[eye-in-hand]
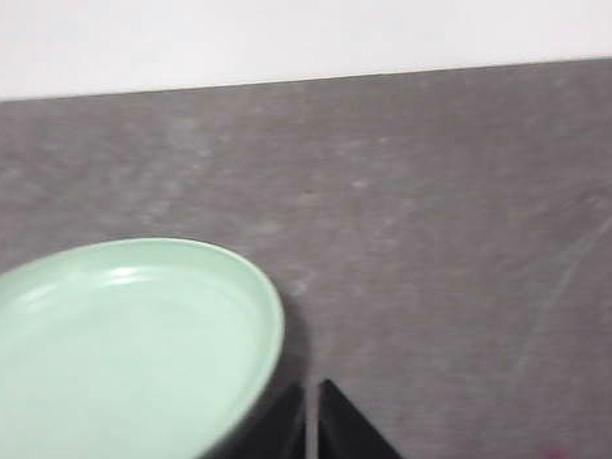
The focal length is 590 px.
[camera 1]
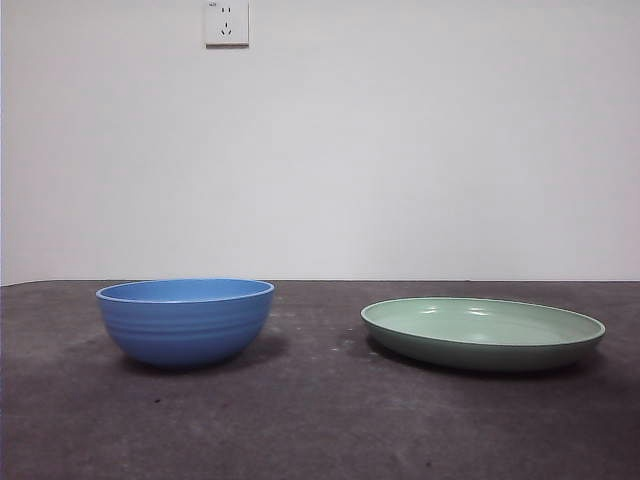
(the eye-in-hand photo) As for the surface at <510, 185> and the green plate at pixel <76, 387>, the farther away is the surface at <510, 185>.
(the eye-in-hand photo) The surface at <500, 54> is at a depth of 67.3 cm.
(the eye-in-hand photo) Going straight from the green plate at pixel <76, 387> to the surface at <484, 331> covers 21.3 cm.
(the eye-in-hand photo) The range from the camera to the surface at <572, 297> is 31.9 cm.
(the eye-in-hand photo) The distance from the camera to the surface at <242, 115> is 63.1 cm.
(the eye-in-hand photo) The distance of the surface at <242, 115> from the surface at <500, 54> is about 29.7 cm.
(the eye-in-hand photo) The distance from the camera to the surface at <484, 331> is 30.3 cm.
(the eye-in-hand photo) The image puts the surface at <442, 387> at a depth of 27.4 cm.
